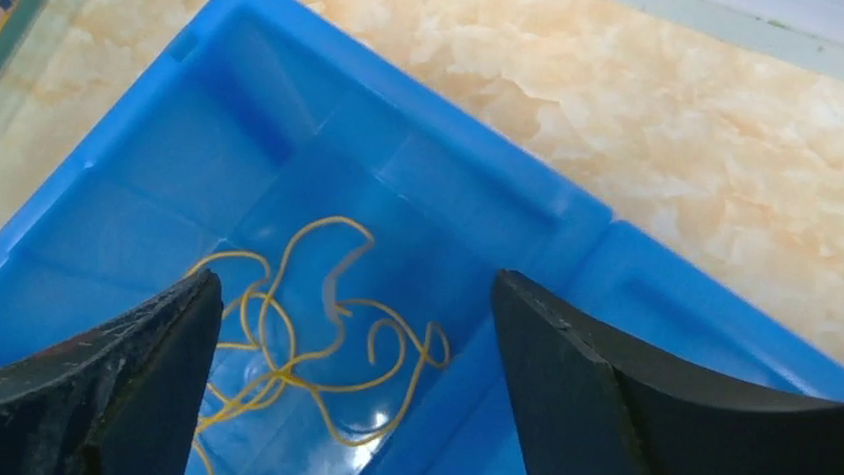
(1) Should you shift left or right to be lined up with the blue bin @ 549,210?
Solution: Right
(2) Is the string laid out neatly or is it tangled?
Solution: It is loosely tangled.
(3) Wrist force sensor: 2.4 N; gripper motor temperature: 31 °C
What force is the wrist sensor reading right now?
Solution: The wrist force sensor reads 2.4 N.
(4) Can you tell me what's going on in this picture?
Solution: Two dark gripper fingers reach over blue plastic bins on a marbled tan surface, and one of the bins holds a loose tangle of yellow string.
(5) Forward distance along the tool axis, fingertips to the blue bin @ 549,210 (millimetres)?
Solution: 21 mm
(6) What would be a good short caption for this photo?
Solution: Gripper above yellow string in a blue bin
